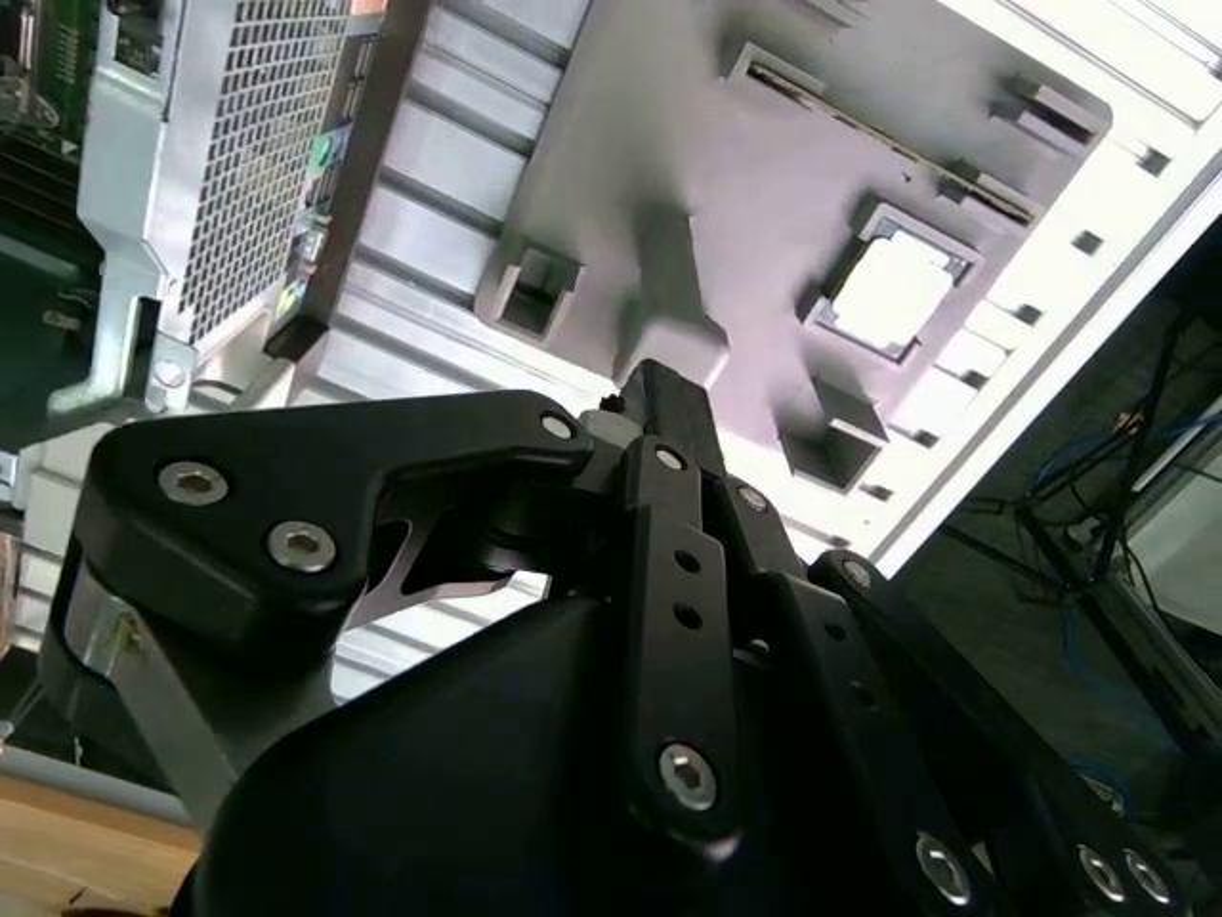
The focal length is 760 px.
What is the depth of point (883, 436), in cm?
35.9
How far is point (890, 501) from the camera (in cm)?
42.8
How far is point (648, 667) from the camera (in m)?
0.075
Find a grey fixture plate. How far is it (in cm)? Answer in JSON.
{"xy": [778, 182], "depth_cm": 33.3}
